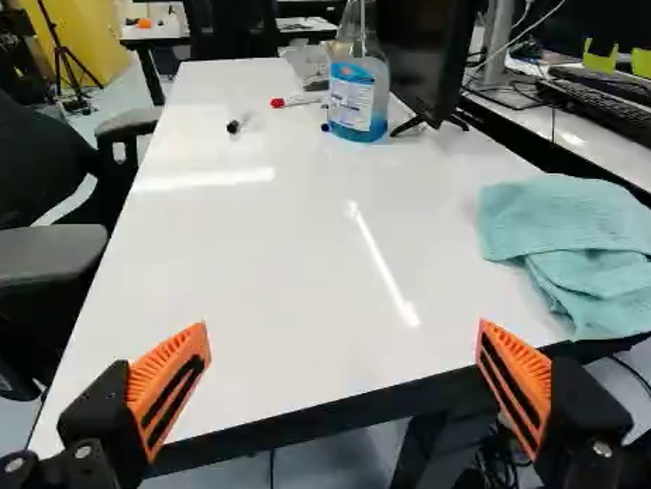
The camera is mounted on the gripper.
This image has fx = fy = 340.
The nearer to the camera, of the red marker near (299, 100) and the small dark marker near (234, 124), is the small dark marker.
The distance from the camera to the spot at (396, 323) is 0.277m.
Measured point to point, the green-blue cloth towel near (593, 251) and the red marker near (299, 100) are 0.636m apart.
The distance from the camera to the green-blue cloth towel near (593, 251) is 0.306m.
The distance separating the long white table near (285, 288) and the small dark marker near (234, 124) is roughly 0.410m.
